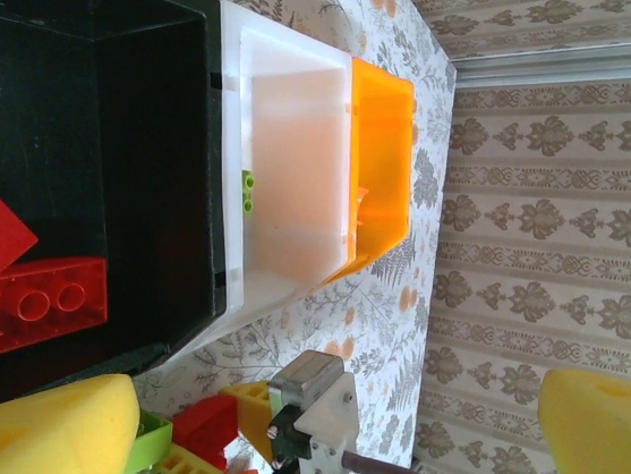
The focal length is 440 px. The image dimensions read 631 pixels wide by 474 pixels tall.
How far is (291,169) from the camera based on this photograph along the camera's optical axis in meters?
0.315

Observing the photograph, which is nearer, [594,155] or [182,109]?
[182,109]

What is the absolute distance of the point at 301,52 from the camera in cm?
24.7

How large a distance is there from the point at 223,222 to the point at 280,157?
126 millimetres

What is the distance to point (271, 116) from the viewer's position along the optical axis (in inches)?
12.44

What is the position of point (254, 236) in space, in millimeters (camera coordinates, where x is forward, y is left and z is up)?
(339, 46, 1)

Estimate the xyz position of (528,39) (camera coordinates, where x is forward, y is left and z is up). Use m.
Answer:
(0.669, -0.333, 0.310)

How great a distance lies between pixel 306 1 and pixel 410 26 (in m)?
0.251

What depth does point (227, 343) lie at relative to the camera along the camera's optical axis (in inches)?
13.08

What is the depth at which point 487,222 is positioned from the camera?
77.5 centimetres

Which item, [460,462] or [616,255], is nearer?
[616,255]

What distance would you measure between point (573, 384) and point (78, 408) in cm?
8.9

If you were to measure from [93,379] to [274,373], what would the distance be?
0.314m

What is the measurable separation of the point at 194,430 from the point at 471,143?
69.3 centimetres

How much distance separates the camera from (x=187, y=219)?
0.204 metres

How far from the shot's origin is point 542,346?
2.378 feet

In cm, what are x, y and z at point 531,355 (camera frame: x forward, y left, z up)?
(73.3, -36.6, -20.0)

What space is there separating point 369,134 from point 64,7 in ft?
0.892

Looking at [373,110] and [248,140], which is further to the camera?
[373,110]

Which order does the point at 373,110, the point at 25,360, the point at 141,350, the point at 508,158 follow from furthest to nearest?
the point at 508,158 > the point at 373,110 > the point at 141,350 > the point at 25,360

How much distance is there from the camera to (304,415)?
212 mm

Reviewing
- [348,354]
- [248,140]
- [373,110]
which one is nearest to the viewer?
[248,140]

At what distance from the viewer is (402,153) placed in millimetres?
393
